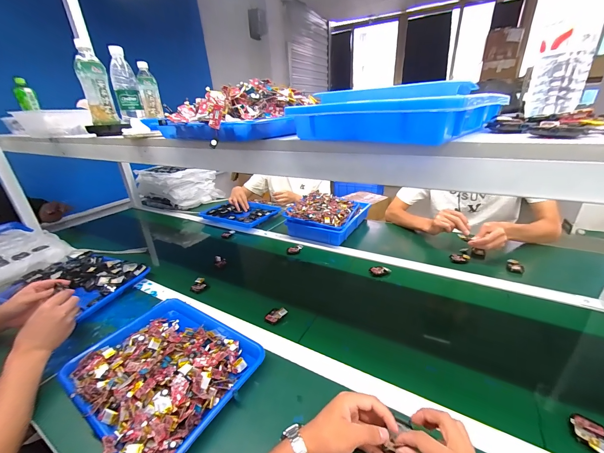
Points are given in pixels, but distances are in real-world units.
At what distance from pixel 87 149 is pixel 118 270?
35.3 cm

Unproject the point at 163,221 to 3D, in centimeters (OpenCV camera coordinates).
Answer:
(-75.5, -2.9, 141.3)

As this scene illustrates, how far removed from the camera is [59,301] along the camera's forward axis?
0.529 m

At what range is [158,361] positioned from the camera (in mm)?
479

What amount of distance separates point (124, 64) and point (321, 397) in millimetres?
944

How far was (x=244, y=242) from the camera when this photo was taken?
1051mm

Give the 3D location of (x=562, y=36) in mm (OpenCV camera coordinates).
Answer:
(400, -291, 398)

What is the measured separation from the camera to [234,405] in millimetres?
432

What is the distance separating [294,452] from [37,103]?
4.716 feet

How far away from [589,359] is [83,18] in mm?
2000

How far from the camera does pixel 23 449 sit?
427 mm

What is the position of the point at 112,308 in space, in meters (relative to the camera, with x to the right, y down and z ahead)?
(-0.491, 0.213, 0.672)

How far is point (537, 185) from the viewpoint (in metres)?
0.270

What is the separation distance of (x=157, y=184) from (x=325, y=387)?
1.172m

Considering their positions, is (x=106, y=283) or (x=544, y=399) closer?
(x=544, y=399)

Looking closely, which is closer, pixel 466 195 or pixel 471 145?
pixel 471 145

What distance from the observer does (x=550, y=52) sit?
0.412 meters

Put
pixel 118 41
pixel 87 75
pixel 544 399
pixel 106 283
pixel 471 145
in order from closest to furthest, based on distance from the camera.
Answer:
1. pixel 471 145
2. pixel 544 399
3. pixel 87 75
4. pixel 106 283
5. pixel 118 41

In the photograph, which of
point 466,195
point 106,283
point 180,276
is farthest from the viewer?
point 180,276

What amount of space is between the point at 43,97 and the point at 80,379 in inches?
46.99

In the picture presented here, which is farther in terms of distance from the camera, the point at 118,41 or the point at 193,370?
the point at 118,41

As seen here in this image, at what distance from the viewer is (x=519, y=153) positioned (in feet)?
0.870

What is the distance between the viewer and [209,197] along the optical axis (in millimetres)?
1387
